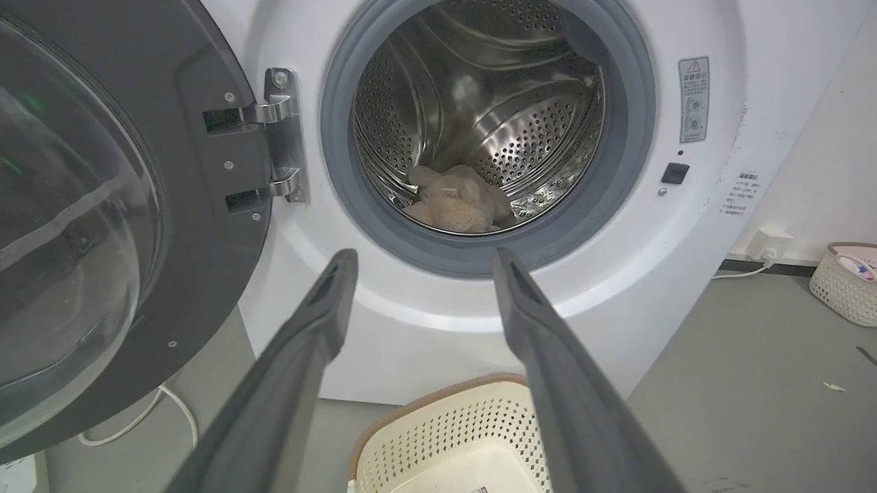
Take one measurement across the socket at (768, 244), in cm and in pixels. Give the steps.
Real size ≈ 10.5 cm
Endpoints: (760, 260), (778, 229)
Size in the image = √((778 − 760)² + (260 − 229)²) = 36 px
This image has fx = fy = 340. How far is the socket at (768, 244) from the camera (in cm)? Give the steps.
Depth = focal length × real size / size in the image = 340 × 10.5 / 36 = 99.2 cm
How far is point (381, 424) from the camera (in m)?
0.427
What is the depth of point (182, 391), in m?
0.602
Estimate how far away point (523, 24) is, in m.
0.600
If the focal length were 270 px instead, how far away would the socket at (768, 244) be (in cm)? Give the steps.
Depth = focal length × real size / size in the image = 270 × 10.5 / 36 = 78.8 cm
